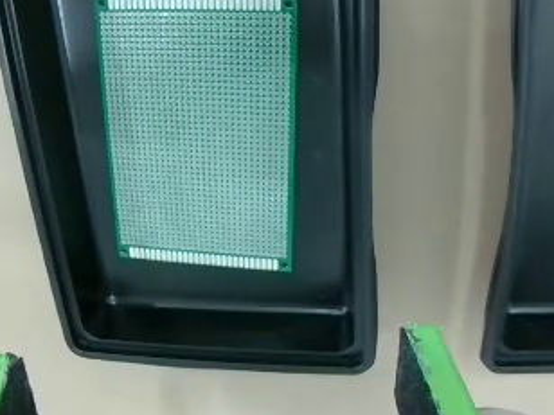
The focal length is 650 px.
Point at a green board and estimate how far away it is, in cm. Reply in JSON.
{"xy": [198, 69], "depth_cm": 25.0}
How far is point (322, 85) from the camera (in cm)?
24.3
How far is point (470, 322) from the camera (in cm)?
28.0
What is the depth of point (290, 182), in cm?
26.4
